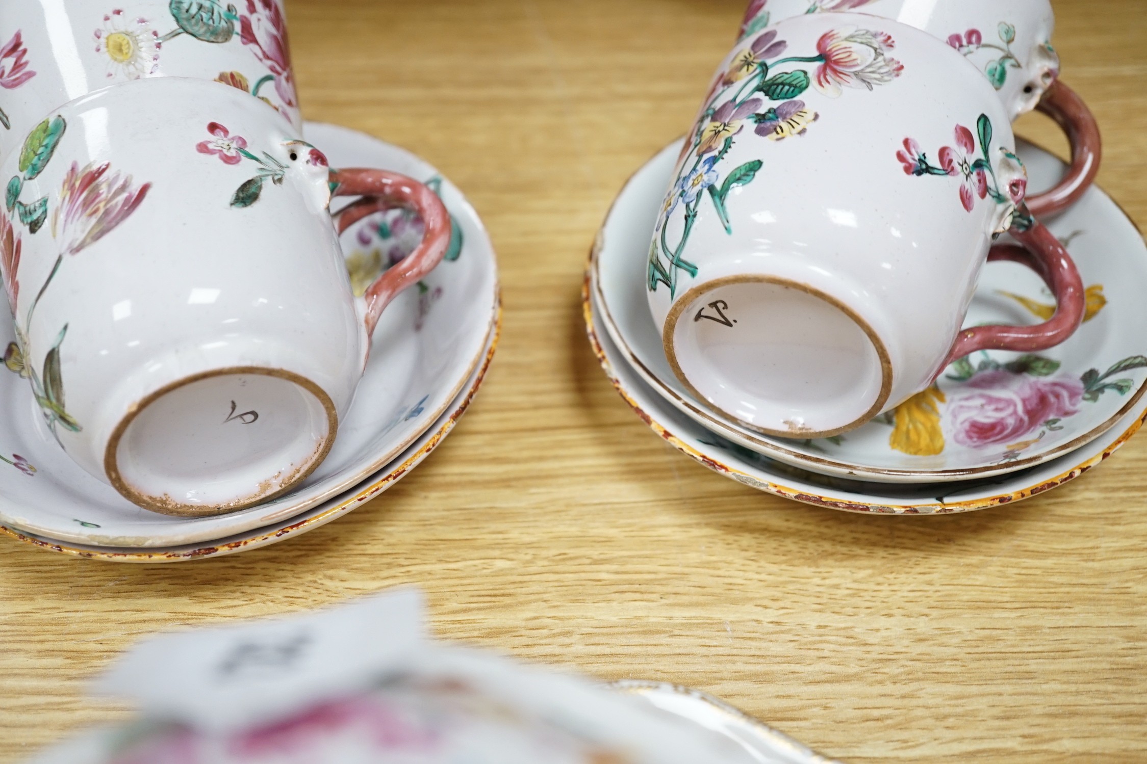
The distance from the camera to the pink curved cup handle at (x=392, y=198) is 13 inches.
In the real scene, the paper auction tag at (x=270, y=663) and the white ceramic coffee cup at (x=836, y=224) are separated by 5 inches, point to point.
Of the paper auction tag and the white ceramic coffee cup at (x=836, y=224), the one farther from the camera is the white ceramic coffee cup.
